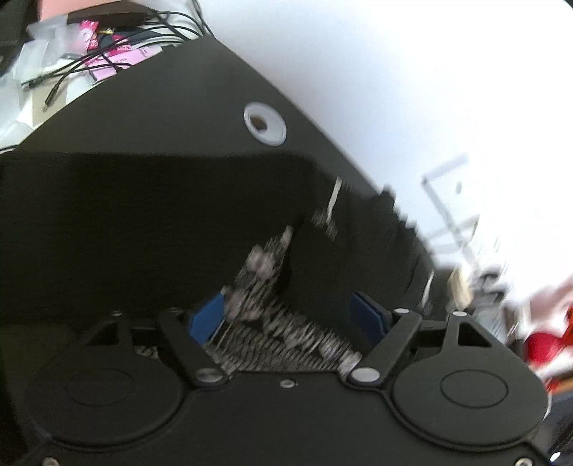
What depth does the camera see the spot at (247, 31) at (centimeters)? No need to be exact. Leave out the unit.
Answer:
27
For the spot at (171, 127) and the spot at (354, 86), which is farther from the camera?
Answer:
spot at (354, 86)
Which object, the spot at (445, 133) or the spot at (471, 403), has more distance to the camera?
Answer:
spot at (445, 133)
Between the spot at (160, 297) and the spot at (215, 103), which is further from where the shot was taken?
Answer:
spot at (215, 103)
